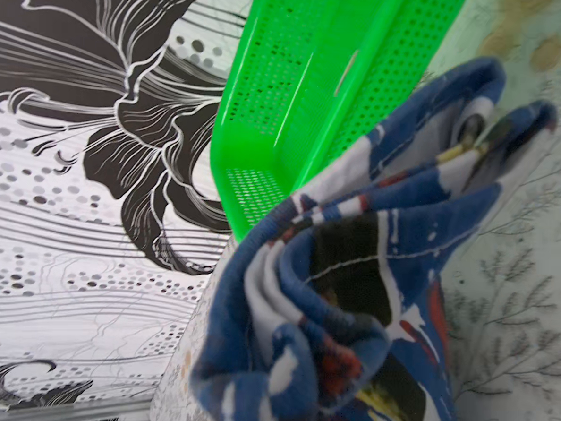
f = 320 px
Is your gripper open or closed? I can't tell, because no gripper fingers or jaws are visible in this view.
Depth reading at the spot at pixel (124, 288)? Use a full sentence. In this image, the depth of the spot at pixel (124, 288) is roughly 67.8cm.
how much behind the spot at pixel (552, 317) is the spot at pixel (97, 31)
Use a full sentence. The spot at pixel (97, 31) is more remote from the camera than the spot at pixel (552, 317) by 22.2cm.
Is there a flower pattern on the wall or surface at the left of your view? Yes, there is.
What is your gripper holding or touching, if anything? My gripper's fingers aren't visible in this view, so I can't tell whether it is holding or touching anything.
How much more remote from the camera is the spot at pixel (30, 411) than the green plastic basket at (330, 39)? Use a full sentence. Behind the green plastic basket at (330, 39), at a greater camera distance, sits the spot at pixel (30, 411), by 39.3cm.
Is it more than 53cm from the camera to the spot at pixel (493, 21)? No.
